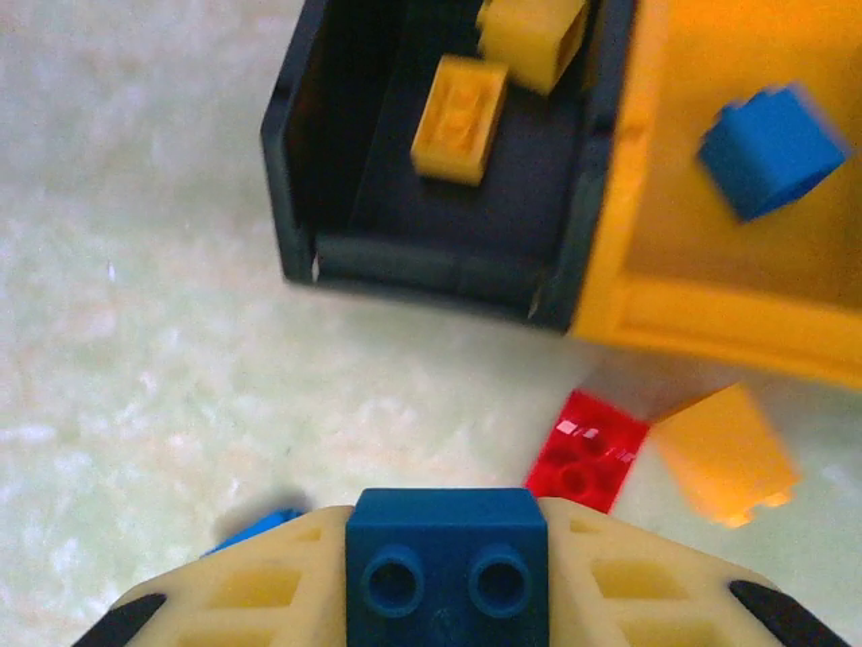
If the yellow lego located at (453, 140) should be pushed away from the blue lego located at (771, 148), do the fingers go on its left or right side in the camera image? right
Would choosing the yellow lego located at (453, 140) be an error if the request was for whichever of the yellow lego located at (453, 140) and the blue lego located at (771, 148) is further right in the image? yes
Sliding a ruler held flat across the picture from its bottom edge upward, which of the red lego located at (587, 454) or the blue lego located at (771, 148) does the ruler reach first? the red lego
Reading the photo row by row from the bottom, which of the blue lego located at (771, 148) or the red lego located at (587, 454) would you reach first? the red lego
